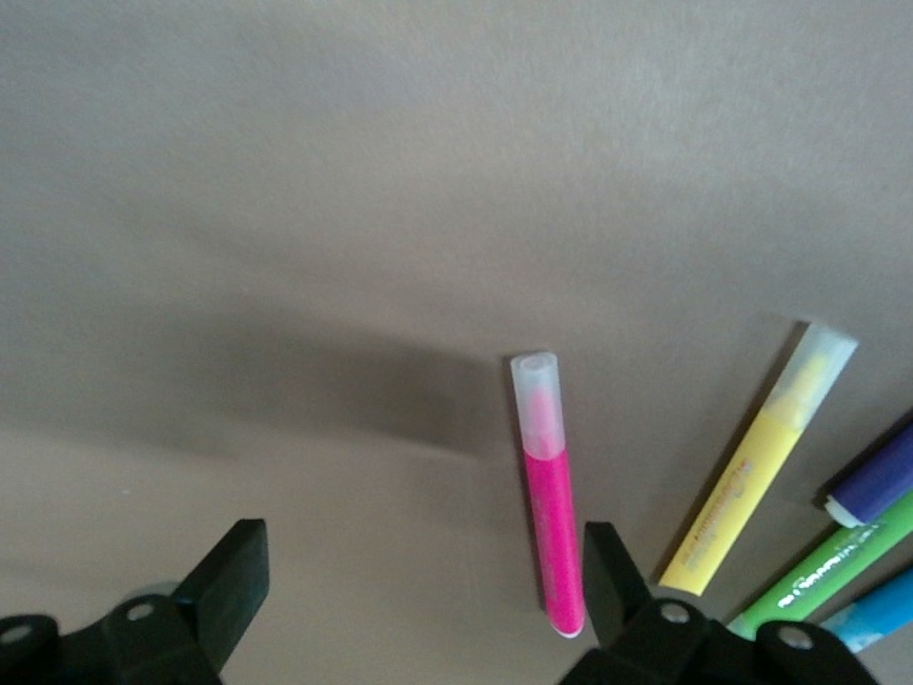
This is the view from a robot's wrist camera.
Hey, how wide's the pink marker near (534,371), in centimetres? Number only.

1.5

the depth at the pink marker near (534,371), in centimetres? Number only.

18.3

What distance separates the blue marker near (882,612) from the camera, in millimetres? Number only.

238

